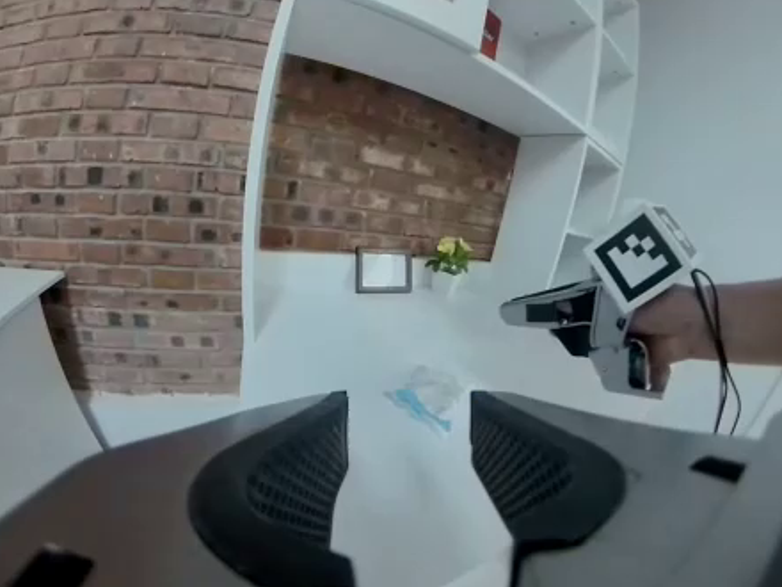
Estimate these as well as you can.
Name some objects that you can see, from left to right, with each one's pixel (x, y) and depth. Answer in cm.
- picture frame: [375, 271], 66.7 cm
- clear plastic bag: [430, 395], 35.0 cm
- potted plant: [450, 260], 70.3 cm
- red box: [491, 34], 56.2 cm

